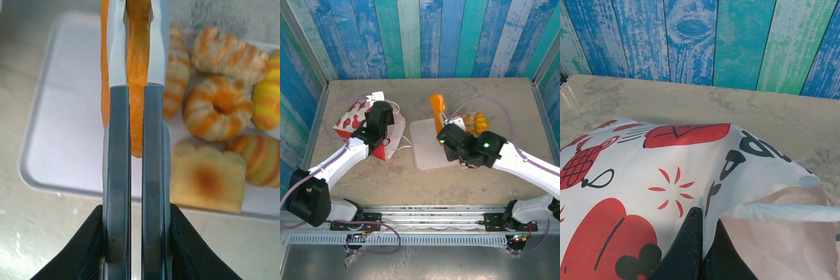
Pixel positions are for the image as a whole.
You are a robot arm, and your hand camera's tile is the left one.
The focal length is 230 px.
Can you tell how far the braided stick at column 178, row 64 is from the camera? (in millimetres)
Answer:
304 mm
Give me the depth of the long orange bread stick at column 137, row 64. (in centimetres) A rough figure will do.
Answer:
11 cm
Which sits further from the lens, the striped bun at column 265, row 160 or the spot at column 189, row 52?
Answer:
the spot at column 189, row 52
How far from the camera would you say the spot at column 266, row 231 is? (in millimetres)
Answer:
317 mm
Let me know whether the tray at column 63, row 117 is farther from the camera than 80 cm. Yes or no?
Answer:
no
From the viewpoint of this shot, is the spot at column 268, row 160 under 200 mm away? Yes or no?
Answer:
no
